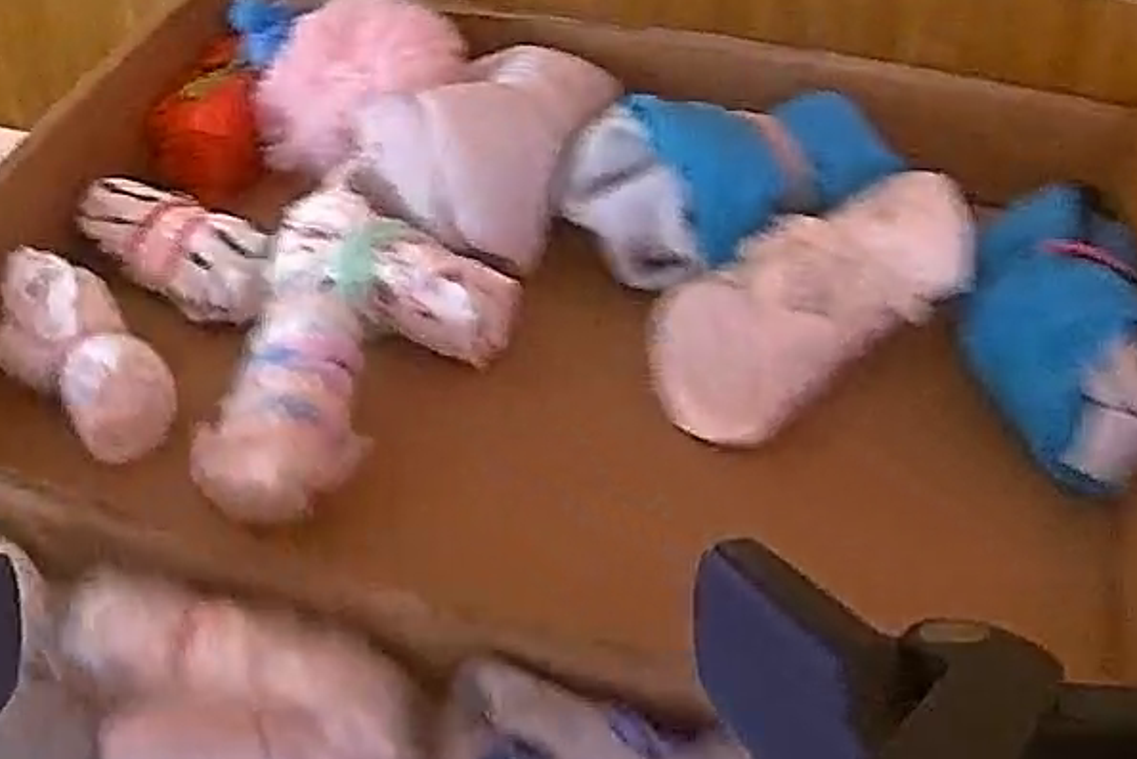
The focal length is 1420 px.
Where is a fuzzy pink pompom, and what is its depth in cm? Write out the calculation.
Pixel: (371, 46)
Edge pixels: (264, 133), (430, 8)
Span in pixels = sqrt((430 - 264)**2 + (133 - 8)**2) = 208 px
Physical span ~ 6.4 cm
Distance = focal length * physical span / span in pixels = 1420 * 6.4 / 208 = 43.7 cm
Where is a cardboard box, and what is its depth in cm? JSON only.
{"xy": [532, 511], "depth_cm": 33.9}
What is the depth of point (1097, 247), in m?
0.334
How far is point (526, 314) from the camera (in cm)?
39.4
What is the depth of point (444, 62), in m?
0.426
